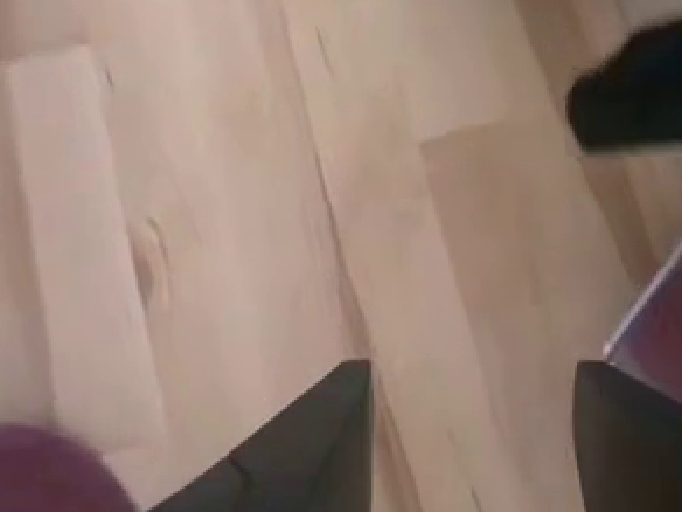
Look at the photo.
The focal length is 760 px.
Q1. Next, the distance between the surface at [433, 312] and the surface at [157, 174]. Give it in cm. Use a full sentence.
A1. The vector from the surface at [433, 312] to the surface at [157, 174] has a length of 14.3 centimetres.

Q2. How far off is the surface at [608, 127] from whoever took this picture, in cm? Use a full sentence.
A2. The surface at [608, 127] has a depth from the camera of 20.0 centimetres.

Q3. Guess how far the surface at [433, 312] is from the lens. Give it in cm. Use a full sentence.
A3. The range from the camera to the surface at [433, 312] is 34.4 centimetres.

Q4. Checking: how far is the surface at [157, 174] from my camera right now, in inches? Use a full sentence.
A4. Along the camera's viewing axis, the surface at [157, 174] is 14.3 inches out.

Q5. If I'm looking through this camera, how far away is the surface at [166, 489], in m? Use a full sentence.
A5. In this image, the depth of the surface at [166, 489] is roughly 0.337 metres.

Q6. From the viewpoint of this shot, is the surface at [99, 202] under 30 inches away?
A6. Yes

